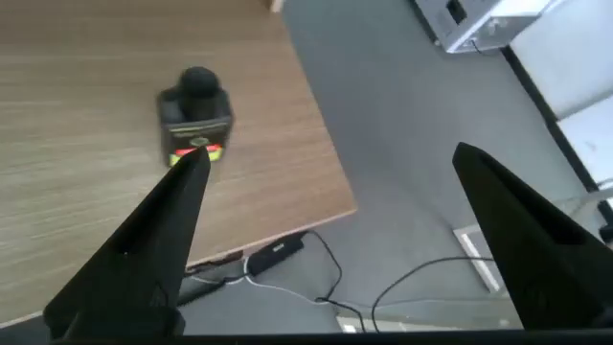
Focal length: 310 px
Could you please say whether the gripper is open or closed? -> It is open.
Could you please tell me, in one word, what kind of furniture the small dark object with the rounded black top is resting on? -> Table
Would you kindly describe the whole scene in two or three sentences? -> A wooden tabletop fills the left side of the view, with a small dark object that has a rounded black top and a colourful label standing on it. Beyond the table's edge is a grey floor with some cables and light-coloured frame parts, and a grey metal box is near the top right. Two black gripper fingers reach in from the left and right.
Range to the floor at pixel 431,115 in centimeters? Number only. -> 170
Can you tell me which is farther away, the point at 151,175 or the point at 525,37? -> point at 525,37
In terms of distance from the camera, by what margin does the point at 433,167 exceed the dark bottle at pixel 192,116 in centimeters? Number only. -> 132
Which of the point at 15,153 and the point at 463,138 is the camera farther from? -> point at 463,138
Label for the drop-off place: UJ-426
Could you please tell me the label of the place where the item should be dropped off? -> UJ-426
